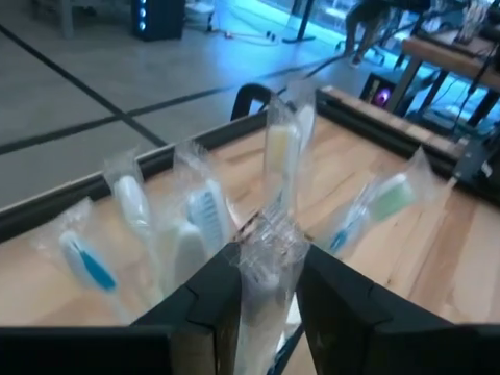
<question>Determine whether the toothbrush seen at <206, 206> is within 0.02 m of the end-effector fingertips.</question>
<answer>no</answer>
